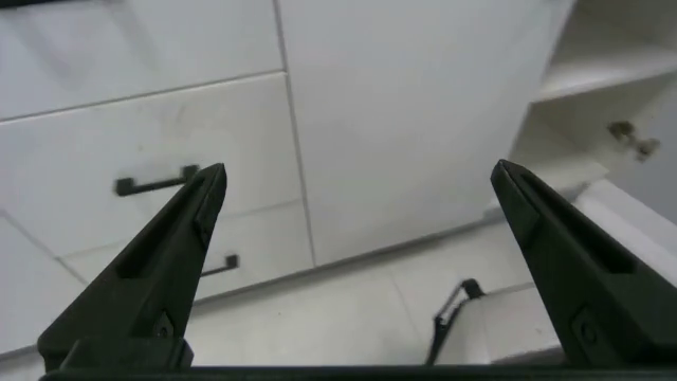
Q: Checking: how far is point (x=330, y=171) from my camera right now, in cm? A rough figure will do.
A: About 53 cm.
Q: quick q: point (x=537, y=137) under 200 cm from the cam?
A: Yes.
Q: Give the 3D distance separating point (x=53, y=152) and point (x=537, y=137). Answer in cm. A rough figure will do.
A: About 100 cm.
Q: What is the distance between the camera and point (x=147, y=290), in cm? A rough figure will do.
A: About 8 cm.
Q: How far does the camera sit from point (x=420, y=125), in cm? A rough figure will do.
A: About 51 cm.
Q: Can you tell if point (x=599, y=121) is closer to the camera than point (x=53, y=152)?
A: No.
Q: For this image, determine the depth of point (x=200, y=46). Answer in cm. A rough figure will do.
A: About 35 cm.
